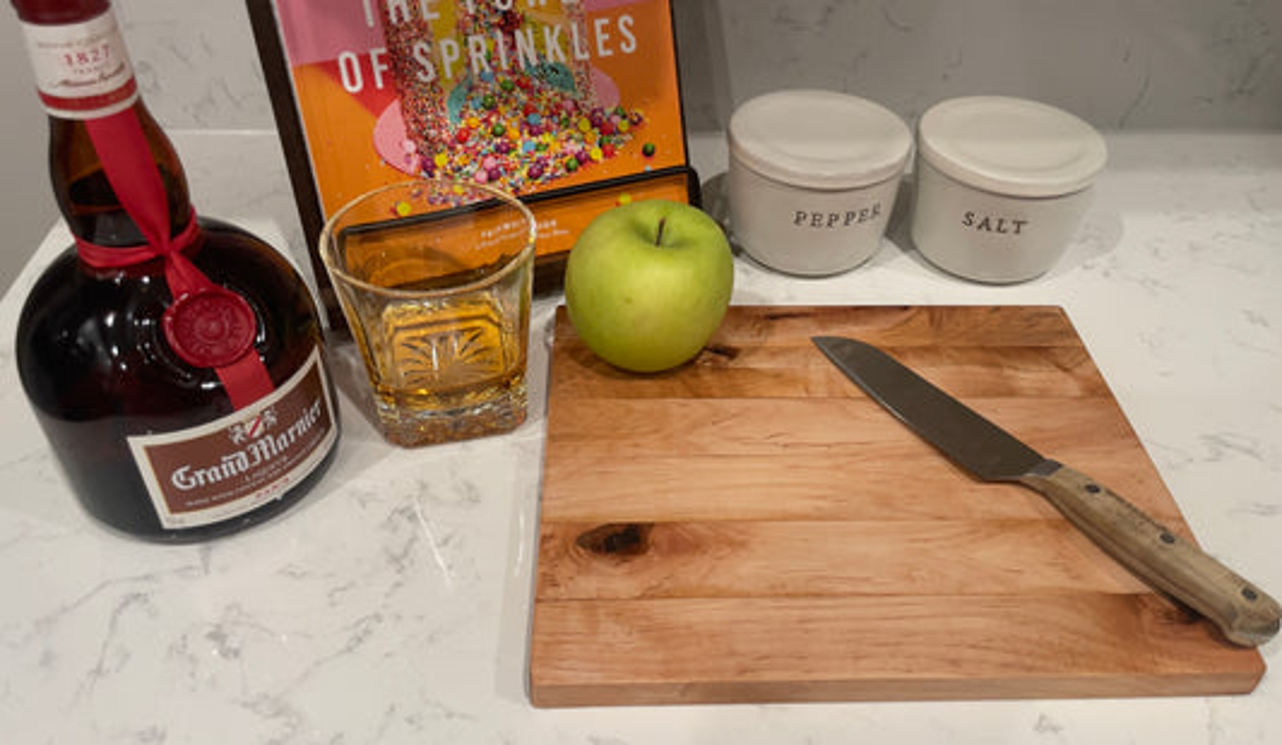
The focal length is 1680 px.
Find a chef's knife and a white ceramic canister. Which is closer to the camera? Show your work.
Chef's knife: pixel (1064, 491), depth ≈ 77.1 cm
White ceramic canister: pixel (1001, 186), depth ≈ 87.4 cm
Compare the depths: 77.1 < 87.4
Answer: chef's knife
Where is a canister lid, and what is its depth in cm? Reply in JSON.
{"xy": [1011, 145], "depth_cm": 90.1}
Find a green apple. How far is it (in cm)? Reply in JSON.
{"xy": [648, 284], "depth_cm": 80.8}
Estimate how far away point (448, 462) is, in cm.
82.3
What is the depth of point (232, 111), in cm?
102.4
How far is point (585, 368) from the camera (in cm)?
85.7
